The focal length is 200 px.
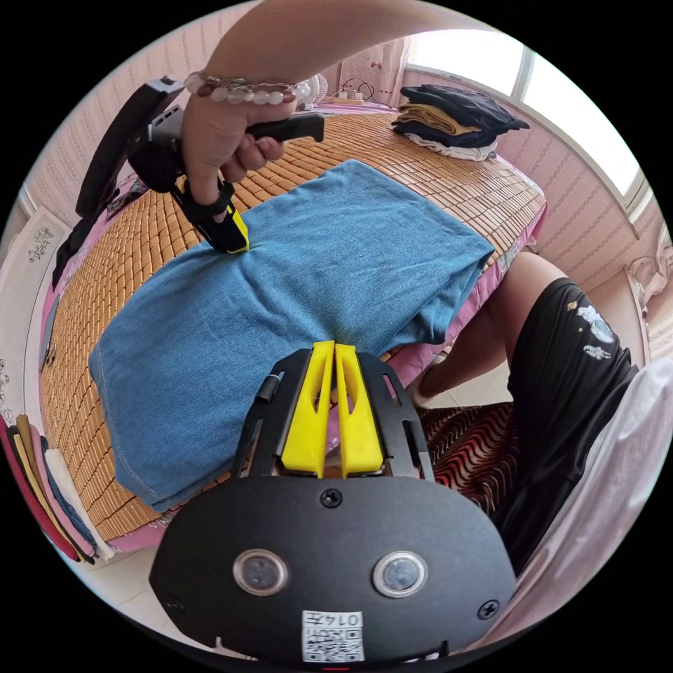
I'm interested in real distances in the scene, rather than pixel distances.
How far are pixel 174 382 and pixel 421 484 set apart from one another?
0.20 meters

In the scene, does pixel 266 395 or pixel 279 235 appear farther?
pixel 279 235

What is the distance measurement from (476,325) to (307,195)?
1.277 ft

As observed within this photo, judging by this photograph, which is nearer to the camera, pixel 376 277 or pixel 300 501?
pixel 300 501

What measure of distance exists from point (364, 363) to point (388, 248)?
159mm

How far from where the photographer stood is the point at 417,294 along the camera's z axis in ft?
0.55

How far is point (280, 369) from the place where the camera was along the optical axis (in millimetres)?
98

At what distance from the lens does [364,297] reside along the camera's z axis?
173mm

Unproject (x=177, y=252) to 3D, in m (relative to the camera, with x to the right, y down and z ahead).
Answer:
(-0.245, -0.137, 0.220)

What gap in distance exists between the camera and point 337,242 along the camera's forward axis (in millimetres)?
204

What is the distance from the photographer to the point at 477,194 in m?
0.28

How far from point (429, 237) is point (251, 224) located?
22.6cm

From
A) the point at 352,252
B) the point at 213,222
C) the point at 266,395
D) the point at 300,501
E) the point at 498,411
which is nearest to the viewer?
the point at 300,501

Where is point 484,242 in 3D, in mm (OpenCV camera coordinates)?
(203, -140, 209)

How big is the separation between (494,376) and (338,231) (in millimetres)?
1072

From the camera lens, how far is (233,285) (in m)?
0.18

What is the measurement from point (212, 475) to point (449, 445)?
355 mm

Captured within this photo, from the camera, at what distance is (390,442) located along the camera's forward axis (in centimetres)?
6.6

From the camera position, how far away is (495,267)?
0.23 m

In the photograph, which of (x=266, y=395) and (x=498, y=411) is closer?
(x=266, y=395)

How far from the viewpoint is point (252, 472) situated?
2.17 inches

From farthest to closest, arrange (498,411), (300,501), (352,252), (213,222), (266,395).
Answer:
1. (498,411)
2. (352,252)
3. (213,222)
4. (266,395)
5. (300,501)

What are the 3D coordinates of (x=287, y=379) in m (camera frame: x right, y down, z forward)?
(-0.025, 0.018, 0.092)
